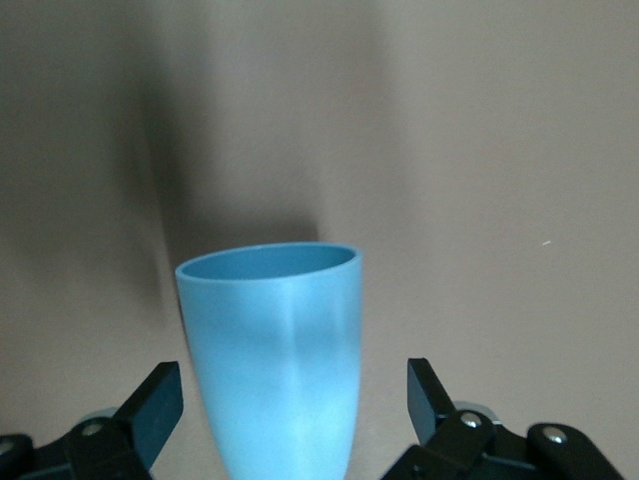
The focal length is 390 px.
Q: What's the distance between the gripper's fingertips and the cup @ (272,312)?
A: About 4.3 cm.
